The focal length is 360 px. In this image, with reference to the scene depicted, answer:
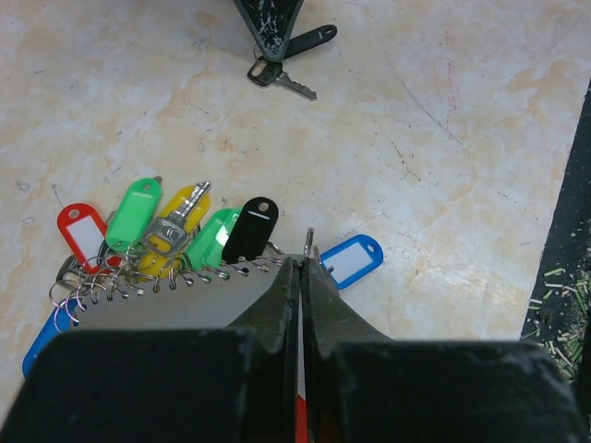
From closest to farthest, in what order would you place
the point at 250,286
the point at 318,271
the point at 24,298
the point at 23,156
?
1. the point at 318,271
2. the point at 250,286
3. the point at 24,298
4. the point at 23,156

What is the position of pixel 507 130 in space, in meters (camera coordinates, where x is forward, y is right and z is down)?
(0.239, 0.139, -0.061)

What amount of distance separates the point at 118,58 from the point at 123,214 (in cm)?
12.9

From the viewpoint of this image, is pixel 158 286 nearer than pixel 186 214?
Yes

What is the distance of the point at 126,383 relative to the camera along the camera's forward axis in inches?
1.25

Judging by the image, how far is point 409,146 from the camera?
0.774 feet

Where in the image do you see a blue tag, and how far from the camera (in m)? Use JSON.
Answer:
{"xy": [350, 261], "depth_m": 0.199}

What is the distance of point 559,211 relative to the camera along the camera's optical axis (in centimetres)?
23.7

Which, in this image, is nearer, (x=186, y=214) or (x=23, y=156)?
(x=186, y=214)

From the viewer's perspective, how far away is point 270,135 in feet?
0.786

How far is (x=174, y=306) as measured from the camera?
0.576 feet

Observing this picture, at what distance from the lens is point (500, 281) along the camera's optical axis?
0.678 ft

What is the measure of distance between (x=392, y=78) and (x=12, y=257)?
10.65 inches

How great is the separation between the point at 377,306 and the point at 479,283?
6.1 cm

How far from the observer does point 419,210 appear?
0.221 metres

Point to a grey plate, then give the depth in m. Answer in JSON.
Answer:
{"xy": [185, 298], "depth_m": 0.175}

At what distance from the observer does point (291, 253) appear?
213mm

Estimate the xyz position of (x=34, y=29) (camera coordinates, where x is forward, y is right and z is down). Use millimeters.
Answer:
(272, -202, -147)

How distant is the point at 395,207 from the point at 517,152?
9.2cm
